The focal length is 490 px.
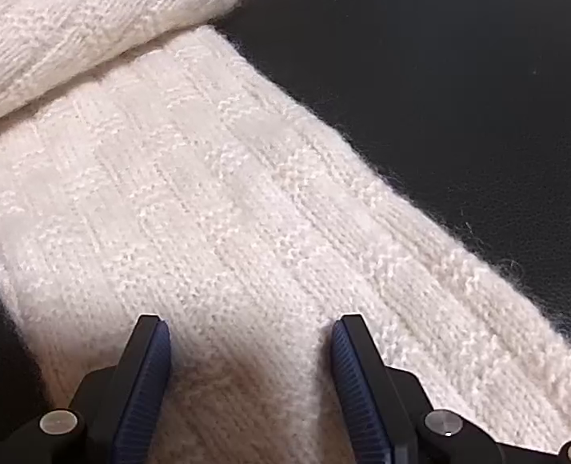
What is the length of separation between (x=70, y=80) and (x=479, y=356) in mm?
177

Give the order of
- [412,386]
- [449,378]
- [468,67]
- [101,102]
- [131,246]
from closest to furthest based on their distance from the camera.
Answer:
1. [412,386]
2. [449,378]
3. [131,246]
4. [101,102]
5. [468,67]

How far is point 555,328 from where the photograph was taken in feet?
0.414

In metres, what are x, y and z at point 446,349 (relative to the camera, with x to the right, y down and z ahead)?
(0.042, 0.031, 0.121)

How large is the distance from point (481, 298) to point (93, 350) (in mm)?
106

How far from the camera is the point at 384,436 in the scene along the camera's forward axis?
7.9 centimetres

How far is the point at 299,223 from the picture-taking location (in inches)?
5.69

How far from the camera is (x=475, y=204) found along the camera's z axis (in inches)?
6.11

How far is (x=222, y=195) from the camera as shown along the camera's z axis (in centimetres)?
15.0

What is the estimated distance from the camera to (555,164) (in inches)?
6.58

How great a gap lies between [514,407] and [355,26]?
0.599 feet

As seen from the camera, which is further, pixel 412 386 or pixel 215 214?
pixel 215 214

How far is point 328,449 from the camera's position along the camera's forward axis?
10.6cm

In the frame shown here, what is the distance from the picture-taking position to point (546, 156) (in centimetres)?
16.9

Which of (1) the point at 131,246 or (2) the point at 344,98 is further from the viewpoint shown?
(2) the point at 344,98

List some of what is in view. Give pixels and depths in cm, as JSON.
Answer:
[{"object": "cream knitted garment", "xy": [180, 201], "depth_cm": 14.8}]

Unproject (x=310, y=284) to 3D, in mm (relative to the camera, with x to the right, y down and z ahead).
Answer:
(7, 14, 132)

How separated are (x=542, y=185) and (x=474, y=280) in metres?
0.056
